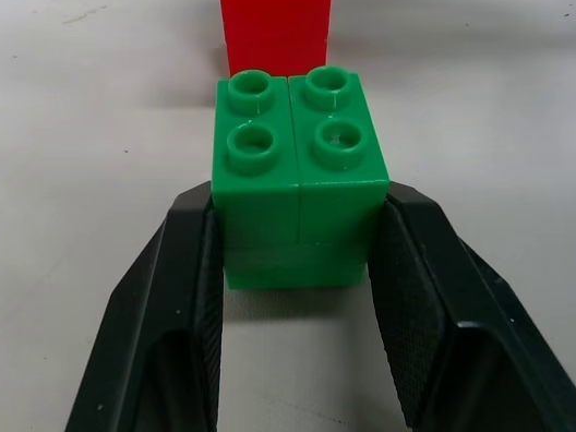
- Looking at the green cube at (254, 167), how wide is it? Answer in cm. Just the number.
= 1.6
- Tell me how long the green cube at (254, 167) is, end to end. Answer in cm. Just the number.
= 3.9
